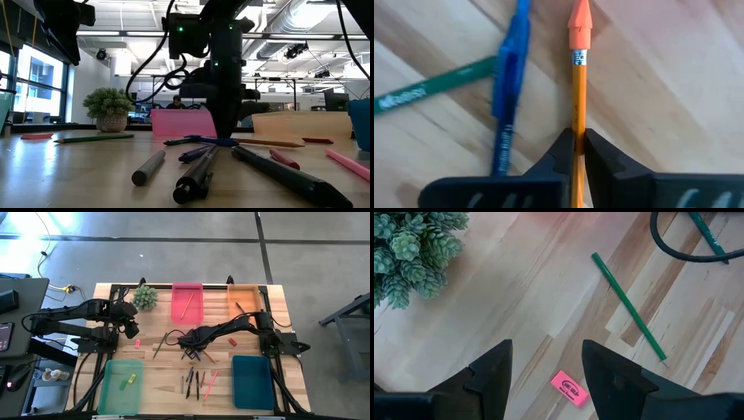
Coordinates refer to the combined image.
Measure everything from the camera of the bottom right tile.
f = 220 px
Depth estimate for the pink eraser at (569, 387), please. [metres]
0.266
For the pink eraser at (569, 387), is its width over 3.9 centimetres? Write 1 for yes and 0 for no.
0
